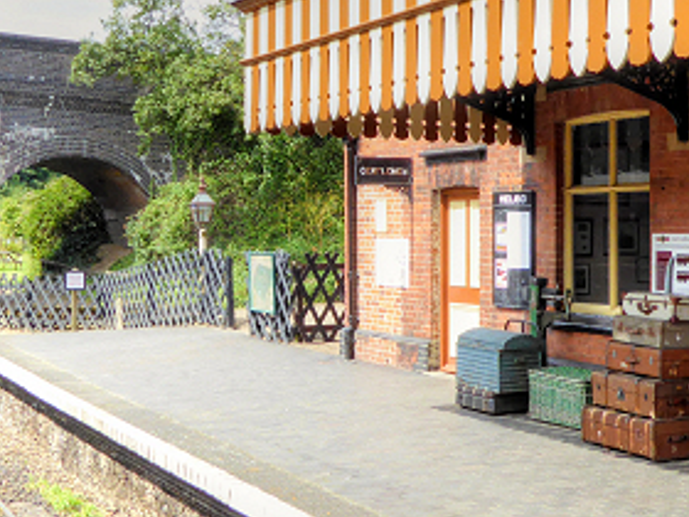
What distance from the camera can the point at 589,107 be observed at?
32.3ft

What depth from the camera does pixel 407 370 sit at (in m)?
12.8

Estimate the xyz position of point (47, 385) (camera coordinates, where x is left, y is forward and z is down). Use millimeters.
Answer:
(3186, 11514, 1358)

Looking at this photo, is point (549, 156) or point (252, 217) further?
point (252, 217)

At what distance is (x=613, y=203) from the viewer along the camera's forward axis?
9762 millimetres

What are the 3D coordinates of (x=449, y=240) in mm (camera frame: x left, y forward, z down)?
(-1190, 12398, -215)

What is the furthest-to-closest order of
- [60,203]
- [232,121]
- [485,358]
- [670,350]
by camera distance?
[60,203] → [232,121] → [485,358] → [670,350]

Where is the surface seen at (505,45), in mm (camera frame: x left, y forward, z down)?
(-1128, 7602, -1496)

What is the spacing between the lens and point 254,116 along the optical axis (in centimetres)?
1108

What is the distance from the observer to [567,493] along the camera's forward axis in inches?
276

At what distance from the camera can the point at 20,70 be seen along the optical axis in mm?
23701

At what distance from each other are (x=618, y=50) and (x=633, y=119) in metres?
2.96

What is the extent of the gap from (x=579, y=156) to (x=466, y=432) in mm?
2940

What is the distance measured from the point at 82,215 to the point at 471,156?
2310 cm

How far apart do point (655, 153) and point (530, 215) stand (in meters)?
1.73

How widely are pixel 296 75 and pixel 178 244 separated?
14.2 meters

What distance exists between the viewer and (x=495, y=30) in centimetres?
770

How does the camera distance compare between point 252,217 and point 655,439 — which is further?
point 252,217

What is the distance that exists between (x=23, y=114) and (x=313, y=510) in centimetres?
1939

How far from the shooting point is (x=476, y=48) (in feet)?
25.9

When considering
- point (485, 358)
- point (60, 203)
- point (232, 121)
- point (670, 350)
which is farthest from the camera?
point (60, 203)

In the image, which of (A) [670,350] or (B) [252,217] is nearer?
(A) [670,350]

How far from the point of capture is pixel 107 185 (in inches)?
1106
